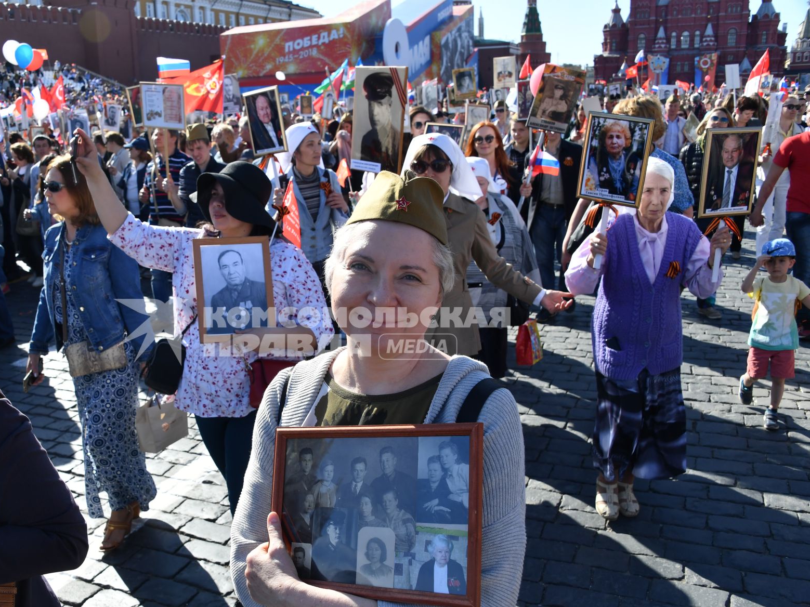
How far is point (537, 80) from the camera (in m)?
8.352
